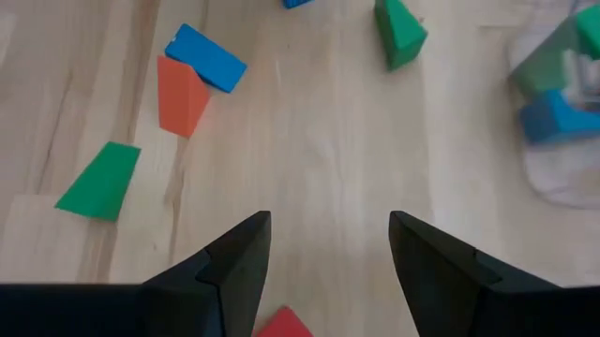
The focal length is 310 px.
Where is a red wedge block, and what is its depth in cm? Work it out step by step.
Pixel: (184, 94)
Opposite edges: (183, 64), (185, 136)
Apparent size = √((185 − 183)² + (136 − 64)²) = 72 px
Physical size ≈ 5.5 cm
Depth = focal length × physical size ÷ apparent size = 310 × 5.5 ÷ 72 = 23.7 cm
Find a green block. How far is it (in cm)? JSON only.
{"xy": [92, 197], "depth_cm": 21.9}
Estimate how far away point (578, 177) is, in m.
0.21
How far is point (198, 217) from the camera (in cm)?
22.6
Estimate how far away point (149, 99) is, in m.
0.25
